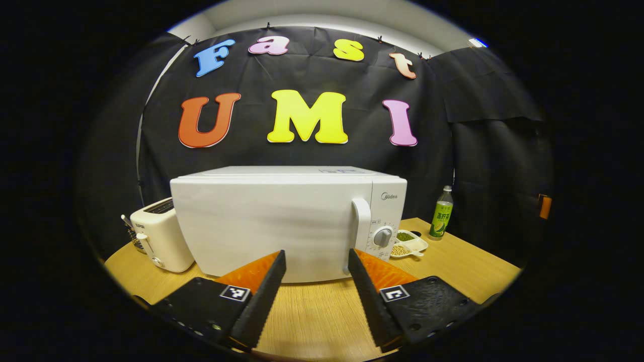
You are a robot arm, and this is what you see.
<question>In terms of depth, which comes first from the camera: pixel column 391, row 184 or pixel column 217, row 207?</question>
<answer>Pixel column 217, row 207</answer>
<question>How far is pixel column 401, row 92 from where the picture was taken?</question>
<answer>65.8 cm</answer>
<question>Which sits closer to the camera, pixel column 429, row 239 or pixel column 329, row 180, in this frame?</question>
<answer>Pixel column 329, row 180</answer>
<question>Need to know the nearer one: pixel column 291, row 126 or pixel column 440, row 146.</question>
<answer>Pixel column 291, row 126</answer>
